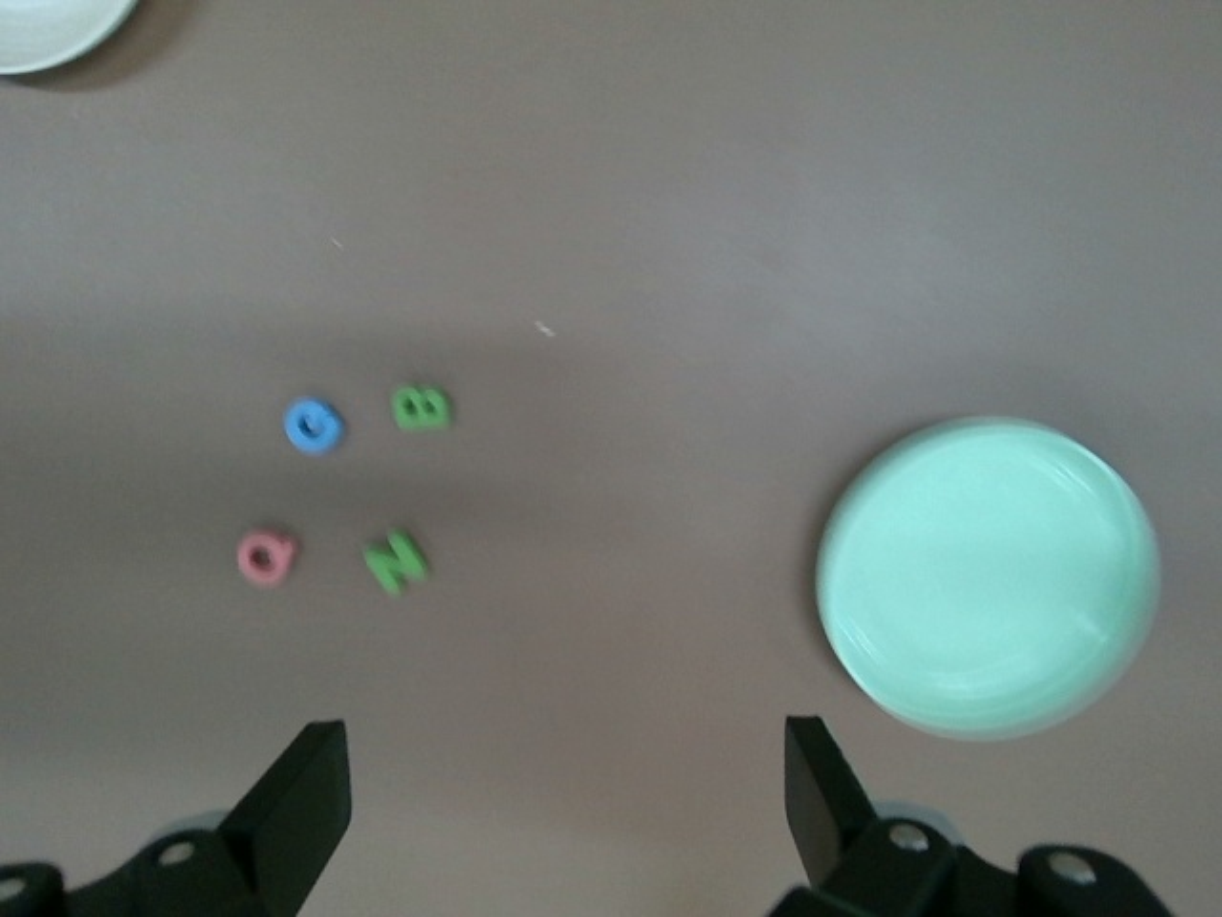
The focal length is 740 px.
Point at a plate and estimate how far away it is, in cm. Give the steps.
Pixel: (986, 581)
Edges: (870, 695), (1102, 463)
Size in the image = √((1102 − 870)² + (695 − 463)²) = 328 px
True size ≈ 20.2 cm
Depth = focal length × true size / size in the image = 740 × 20.2 / 328 = 45.6 cm
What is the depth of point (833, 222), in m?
0.432
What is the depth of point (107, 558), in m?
0.484
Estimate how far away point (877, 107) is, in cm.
41.9
